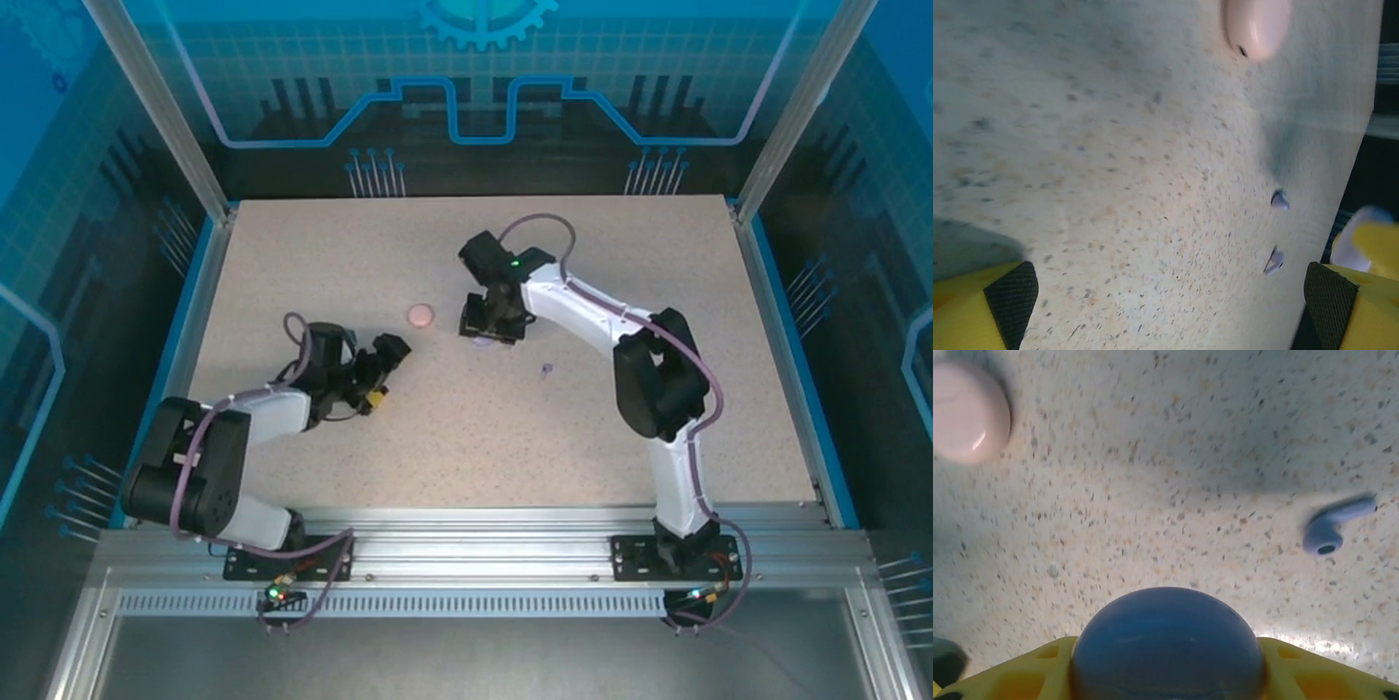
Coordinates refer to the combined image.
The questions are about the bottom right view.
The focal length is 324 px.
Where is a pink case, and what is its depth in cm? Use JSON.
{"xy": [961, 409], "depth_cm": 15.0}
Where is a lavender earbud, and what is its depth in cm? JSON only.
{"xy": [1324, 532], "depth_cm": 12.9}
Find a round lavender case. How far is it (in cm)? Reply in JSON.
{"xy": [1168, 651], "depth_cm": 6.8}
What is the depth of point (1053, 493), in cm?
17.2
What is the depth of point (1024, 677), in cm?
7.0
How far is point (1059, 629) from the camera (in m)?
0.195
